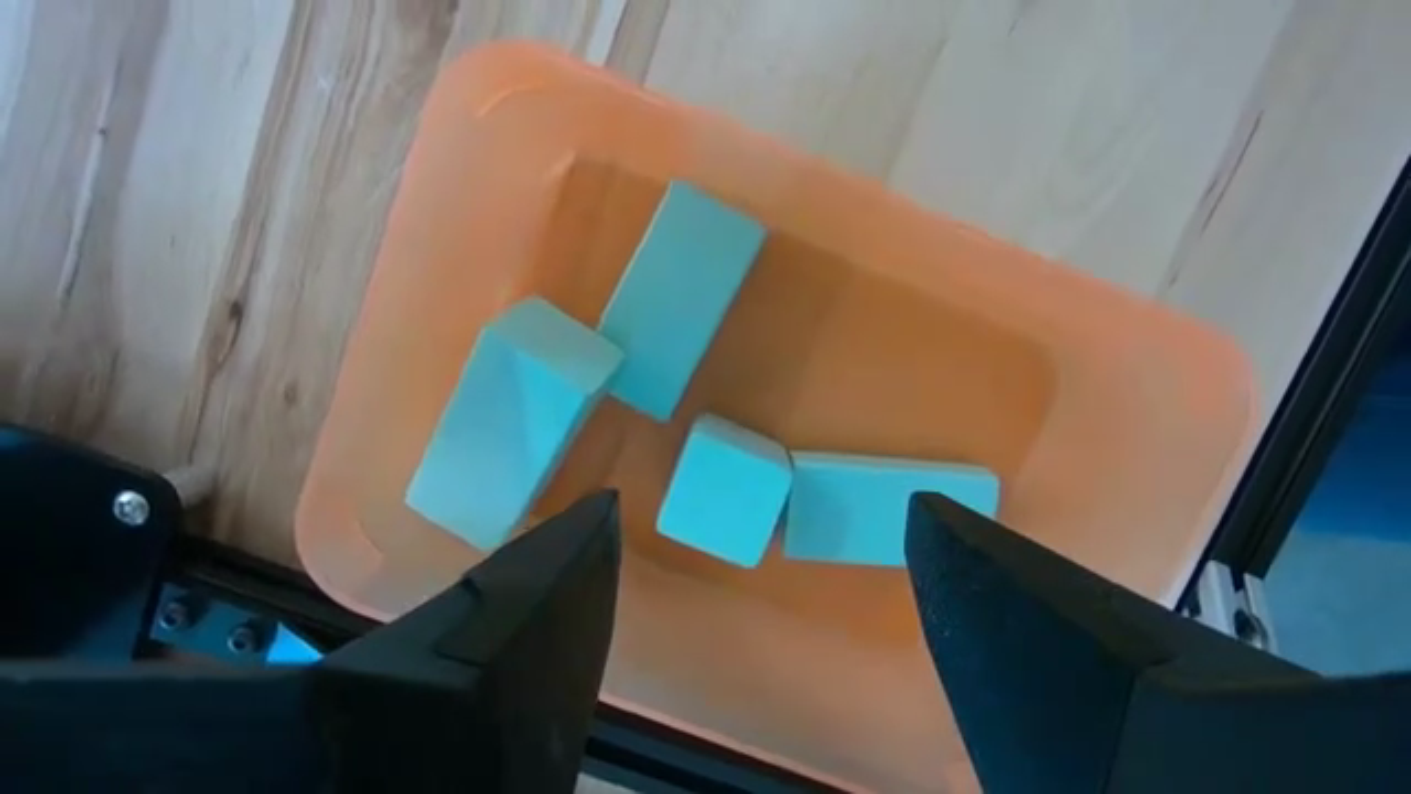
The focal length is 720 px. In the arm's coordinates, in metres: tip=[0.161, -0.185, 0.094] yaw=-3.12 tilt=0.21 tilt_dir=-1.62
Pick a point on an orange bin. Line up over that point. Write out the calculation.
Orange bin: at (1105, 398)
Where the gripper would land: (741, 417)
Gap right in the image ≈ 0.114 m
Gap up in the image ≈ 0.005 m
Image right, in the arm's axes = (cos(yaw), sin(yaw)) = (cos(-3.12), sin(-3.12)) = (-1.000, -0.022)
Image up, in the arm's axes = (-sin(yaw), cos(yaw)) = (0.022, -1.000)
Move = gap right * image right + gap up * image up = 0.114 * (-1.000, -0.022) + 0.005 * (0.022, -1.000) = (-0.114, -0.008) m
Goal = tip + move = (0.161, -0.185) + (-0.114, -0.008) = (0.047, -0.193) m
Distance to move = sqrt((-0.114)^2 + (-0.008)^2) = 0.114 m
Already lined up (within 0.02 m)? 0.114 >= 0.02, so no
